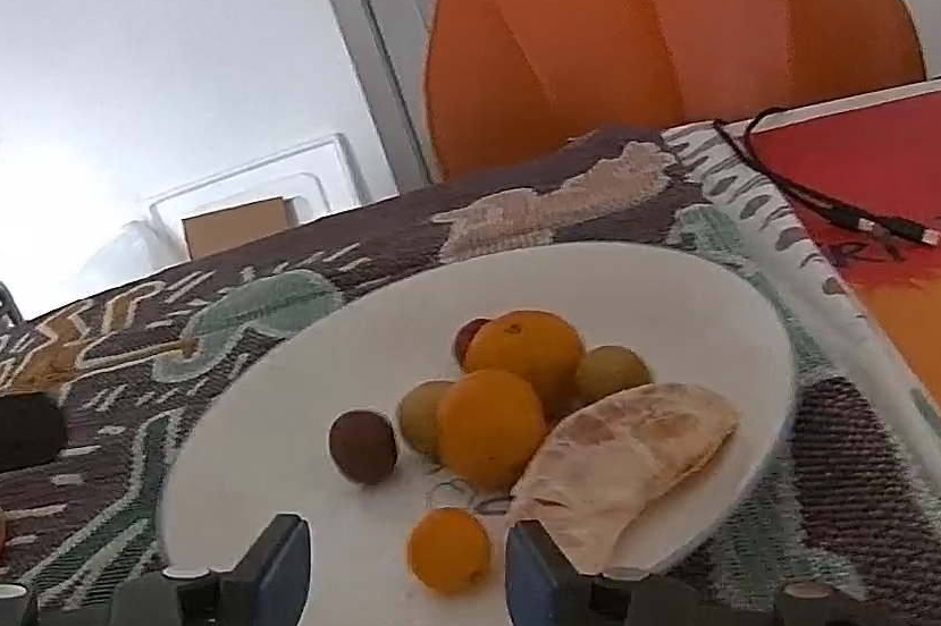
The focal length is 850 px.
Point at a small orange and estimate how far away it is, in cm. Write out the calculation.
Position in the image: (448, 551)
Edge pixels: (420, 521), (482, 583)
Size in pixels = sqrt((482 - 420)**2 + (583 - 521)**2) = 88 px
Real size ~ 2.4 cm
Distance = focal length * real size / size in pixels = 850 * 2.4 / 88 = 23.2 cm
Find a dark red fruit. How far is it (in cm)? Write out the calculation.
Position in the image: (362, 445)
Edge pixels: (363, 409), (363, 484)
Size in pixels = 484 - 409 = 75 px
Real size ~ 2.6 cm
Distance = focal length * real size / size in pixels = 850 * 2.6 / 75 = 29.5 cm
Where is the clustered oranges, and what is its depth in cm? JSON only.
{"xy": [490, 425], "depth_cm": 25.5}
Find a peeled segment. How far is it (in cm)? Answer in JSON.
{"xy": [615, 462], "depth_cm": 23.6}
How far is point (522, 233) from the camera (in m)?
0.441
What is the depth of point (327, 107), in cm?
174.1
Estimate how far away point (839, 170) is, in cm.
40.8
